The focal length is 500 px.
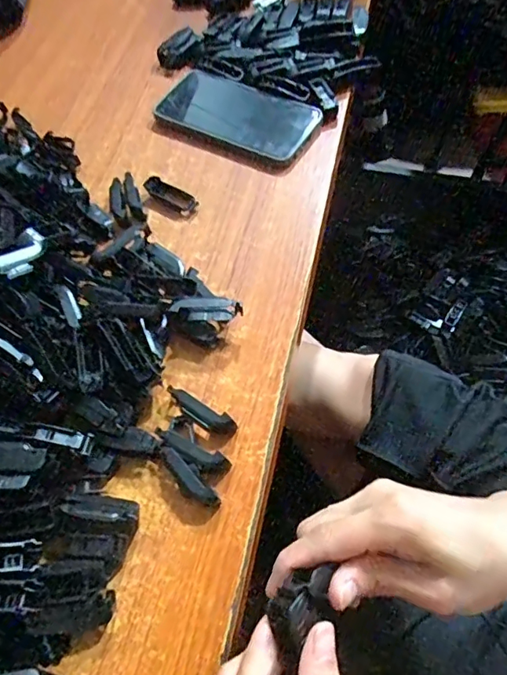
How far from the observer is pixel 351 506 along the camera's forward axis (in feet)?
0.829

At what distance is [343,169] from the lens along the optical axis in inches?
33.23

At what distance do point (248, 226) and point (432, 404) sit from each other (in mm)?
224

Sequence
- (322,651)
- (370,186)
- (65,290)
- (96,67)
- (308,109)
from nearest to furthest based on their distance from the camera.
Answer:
(322,651) < (65,290) < (308,109) < (96,67) < (370,186)

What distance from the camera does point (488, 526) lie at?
240mm

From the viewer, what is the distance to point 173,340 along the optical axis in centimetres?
38.7

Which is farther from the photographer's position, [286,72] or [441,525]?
[286,72]

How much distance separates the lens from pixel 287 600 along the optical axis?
22.5 centimetres

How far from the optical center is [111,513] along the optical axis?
1.017 ft

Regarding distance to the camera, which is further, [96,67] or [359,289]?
[359,289]

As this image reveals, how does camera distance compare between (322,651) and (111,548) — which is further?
(111,548)

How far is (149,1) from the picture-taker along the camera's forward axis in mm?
629

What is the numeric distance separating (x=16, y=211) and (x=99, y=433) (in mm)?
194

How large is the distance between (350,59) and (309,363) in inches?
12.54

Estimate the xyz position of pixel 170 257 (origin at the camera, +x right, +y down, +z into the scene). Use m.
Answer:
(-0.069, -0.066, 0.410)

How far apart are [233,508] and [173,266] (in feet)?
0.649

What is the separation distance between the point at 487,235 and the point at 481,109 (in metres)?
0.194

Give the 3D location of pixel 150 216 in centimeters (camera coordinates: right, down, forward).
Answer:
(-9.5, -11.1, 45.6)

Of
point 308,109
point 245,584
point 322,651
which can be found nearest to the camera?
point 322,651

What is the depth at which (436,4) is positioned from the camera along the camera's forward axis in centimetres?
64.9

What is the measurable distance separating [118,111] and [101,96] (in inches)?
1.44

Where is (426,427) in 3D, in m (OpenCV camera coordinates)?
(0.149, 0.077, 0.426)

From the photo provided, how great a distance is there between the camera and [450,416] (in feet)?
1.389
